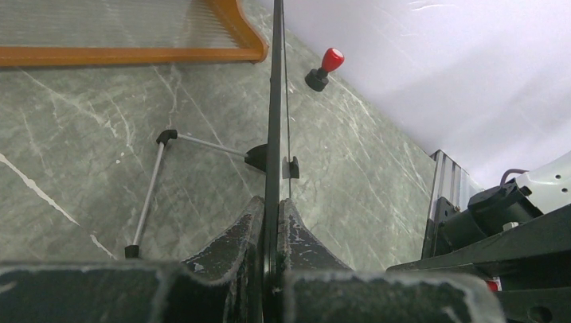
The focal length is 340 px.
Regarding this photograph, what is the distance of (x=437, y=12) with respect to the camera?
0.659m

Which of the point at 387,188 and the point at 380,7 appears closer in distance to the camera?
the point at 387,188

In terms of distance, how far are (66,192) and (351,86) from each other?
1.942ft

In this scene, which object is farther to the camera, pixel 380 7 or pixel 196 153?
pixel 380 7

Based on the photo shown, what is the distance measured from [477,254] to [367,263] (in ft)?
0.826

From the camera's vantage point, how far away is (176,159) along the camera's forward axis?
1.211 feet

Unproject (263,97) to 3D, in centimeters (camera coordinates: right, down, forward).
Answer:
(-3.4, -9.8, 53.1)

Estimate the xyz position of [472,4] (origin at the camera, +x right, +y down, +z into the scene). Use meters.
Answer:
(0.346, -0.291, 0.629)

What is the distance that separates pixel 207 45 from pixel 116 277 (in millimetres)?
546

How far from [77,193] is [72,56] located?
15.4 cm

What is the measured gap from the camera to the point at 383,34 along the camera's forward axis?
2.362 feet

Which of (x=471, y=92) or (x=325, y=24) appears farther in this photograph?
(x=325, y=24)

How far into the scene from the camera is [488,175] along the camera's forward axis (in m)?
0.771

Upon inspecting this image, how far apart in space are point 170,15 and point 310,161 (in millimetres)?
309

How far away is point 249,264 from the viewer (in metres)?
0.079

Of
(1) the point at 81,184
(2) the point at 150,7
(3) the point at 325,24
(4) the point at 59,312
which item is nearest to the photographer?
(4) the point at 59,312

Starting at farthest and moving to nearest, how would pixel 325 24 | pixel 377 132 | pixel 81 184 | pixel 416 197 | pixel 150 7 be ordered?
pixel 325 24, pixel 377 132, pixel 416 197, pixel 150 7, pixel 81 184

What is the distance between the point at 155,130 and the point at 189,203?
0.311 ft

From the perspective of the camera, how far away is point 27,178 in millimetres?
277

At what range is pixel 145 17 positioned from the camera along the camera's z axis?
491 mm

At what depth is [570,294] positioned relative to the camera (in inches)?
6.04

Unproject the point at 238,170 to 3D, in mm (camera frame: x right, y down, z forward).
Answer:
(-55, 11, 409)

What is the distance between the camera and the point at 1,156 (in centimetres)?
27.7
